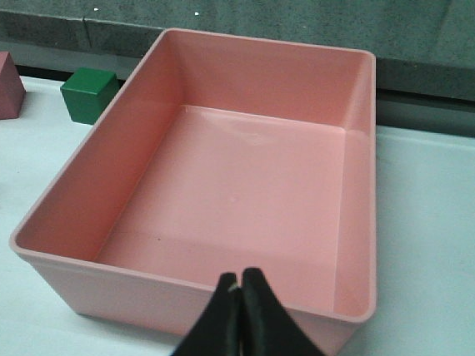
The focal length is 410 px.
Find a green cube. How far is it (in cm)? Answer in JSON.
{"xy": [87, 91], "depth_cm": 47.7}
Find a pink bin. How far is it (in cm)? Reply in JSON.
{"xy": [227, 161], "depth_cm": 47.0}
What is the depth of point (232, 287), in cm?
10.1
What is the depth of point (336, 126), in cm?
51.7
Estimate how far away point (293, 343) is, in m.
0.08
